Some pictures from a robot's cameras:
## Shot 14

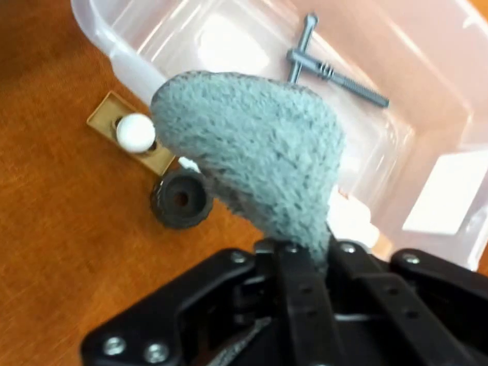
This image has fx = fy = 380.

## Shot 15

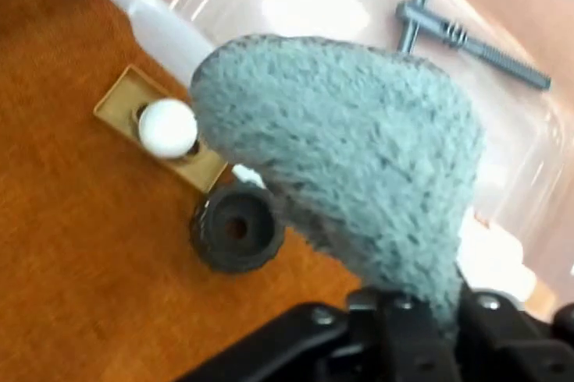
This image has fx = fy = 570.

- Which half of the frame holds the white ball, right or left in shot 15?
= left
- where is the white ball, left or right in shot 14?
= left
